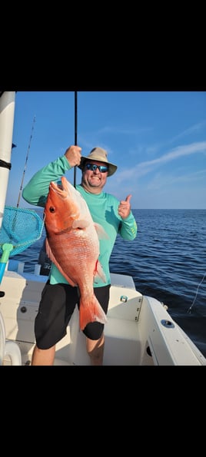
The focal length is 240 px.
the fisherman at <56, 282> longest dimension (feet):
5.2
estimated width of the black shorts at <63, 313> (feet):
1.7
true width of the wide brim hat at <98, 157> (feet):
0.9
lens-to-mint green shirt at <96, 209> distance (feet):
5.8
